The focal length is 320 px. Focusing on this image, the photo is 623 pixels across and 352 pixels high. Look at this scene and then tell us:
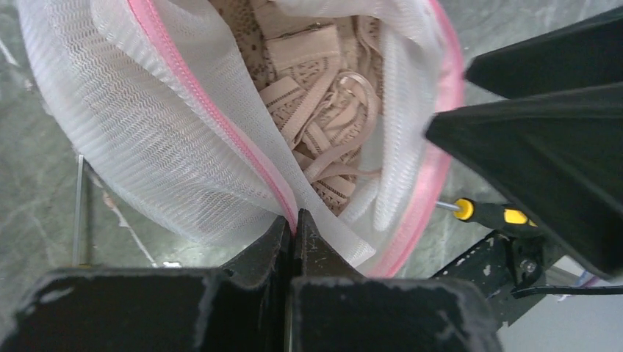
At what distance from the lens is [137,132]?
112mm

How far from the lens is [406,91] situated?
160 millimetres

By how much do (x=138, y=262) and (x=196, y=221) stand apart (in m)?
0.079

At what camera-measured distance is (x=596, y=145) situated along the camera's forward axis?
9.6cm

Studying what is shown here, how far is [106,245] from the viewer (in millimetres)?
174

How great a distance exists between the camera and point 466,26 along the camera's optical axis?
9.56 inches

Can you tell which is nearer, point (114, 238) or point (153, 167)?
point (153, 167)

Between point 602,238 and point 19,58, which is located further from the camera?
point 19,58

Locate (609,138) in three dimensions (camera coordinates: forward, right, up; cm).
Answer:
(9.3, 8.9, 1.2)

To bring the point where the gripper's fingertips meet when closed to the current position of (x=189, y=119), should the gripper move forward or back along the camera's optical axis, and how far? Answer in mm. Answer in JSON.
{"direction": "back", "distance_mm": 36}

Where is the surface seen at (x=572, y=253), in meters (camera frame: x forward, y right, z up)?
(0.107, 0.089, -0.026)

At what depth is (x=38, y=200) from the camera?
6.20 inches

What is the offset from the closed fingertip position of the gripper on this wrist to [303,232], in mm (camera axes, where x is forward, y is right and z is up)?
(-41, 4, -1)

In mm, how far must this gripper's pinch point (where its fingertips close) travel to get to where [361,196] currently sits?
49

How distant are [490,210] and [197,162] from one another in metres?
0.251

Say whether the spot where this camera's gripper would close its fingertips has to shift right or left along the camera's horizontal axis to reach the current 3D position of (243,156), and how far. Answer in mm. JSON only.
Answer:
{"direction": "left", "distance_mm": 19}

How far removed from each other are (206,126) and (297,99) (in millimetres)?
57

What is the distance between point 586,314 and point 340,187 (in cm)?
46.3

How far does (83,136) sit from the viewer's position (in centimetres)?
11.3

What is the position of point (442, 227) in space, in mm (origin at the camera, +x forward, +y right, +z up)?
(278, 116, -44)

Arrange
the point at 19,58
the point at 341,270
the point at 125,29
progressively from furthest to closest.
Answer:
1. the point at 19,58
2. the point at 125,29
3. the point at 341,270

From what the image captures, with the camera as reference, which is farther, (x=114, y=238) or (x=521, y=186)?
(x=114, y=238)

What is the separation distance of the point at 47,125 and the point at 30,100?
1.3 centimetres

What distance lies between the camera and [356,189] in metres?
0.183

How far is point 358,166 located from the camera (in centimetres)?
18.5

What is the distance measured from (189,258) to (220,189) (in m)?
0.091

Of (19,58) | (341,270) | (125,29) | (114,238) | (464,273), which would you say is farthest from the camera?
(464,273)
